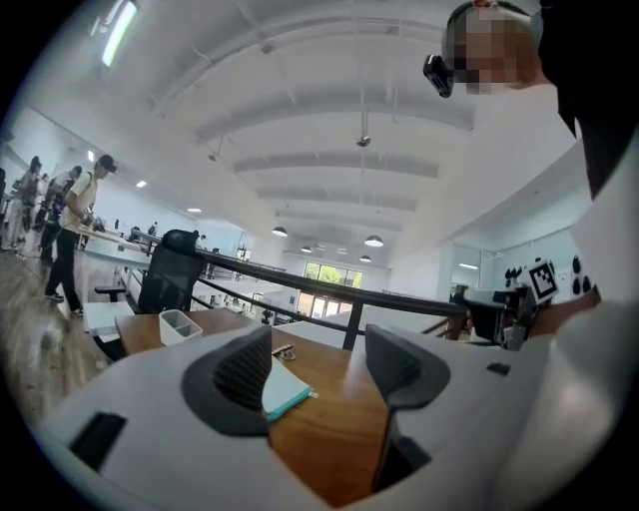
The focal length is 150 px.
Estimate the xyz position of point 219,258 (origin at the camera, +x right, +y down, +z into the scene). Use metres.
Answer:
(-0.751, 0.047, 1.002)

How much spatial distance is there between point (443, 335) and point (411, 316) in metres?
0.626

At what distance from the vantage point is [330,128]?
2.333 meters

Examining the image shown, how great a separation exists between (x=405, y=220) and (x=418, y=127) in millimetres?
3198

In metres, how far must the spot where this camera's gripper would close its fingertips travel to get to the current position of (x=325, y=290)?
0.728

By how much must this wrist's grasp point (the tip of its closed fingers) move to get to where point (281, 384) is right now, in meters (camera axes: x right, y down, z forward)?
(-0.100, 0.263, 0.174)

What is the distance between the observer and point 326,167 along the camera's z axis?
10.969ft

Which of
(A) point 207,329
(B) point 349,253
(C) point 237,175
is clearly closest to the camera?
(A) point 207,329

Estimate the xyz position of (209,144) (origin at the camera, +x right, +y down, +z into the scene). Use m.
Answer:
(-2.691, -2.651, 2.686)

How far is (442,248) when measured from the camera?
9.406 ft

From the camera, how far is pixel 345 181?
3.825m

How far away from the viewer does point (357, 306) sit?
2.590ft

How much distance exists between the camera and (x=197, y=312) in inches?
23.26

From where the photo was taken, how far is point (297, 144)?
290.5cm

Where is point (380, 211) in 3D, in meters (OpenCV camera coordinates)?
(1.961, -1.336, 4.527)

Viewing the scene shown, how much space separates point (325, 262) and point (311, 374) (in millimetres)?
5581

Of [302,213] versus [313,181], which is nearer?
[313,181]

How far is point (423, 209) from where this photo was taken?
355.5cm

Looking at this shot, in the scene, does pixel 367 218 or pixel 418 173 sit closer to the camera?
pixel 418 173

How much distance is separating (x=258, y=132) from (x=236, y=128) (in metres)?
0.482

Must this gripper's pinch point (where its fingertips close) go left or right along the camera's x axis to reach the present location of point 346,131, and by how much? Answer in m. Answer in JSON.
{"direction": "right", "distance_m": 0.502}

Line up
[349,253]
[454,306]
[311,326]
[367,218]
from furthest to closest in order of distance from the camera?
1. [349,253]
2. [367,218]
3. [311,326]
4. [454,306]

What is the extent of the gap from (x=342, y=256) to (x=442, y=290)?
3707 mm

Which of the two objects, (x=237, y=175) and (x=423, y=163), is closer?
(x=423, y=163)

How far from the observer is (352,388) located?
351 mm

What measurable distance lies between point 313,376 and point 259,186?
5489 millimetres

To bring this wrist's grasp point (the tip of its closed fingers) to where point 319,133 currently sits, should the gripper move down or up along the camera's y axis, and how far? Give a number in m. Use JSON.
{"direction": "up", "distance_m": 2.411}
